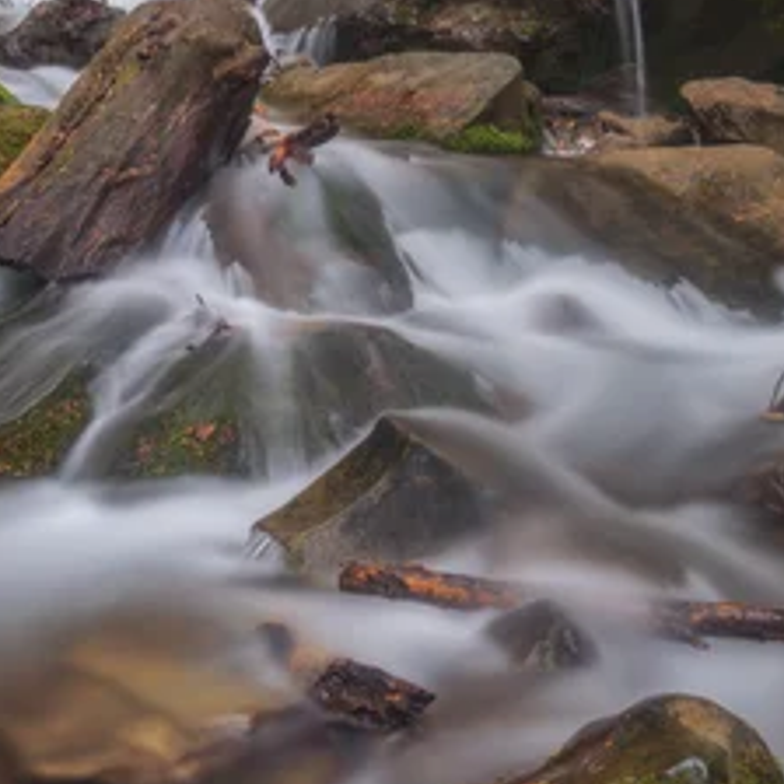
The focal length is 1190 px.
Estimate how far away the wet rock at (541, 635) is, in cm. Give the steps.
Opposite edges: (487, 630), (593, 644)
Real size ≈ 28.4 cm
Size in pixels = √((593 − 487)² + (644 − 630)²) = 107 px
Distance = focal length × real size ÷ size in pixels = 1190 × 28.4 ÷ 107 = 315.9 cm
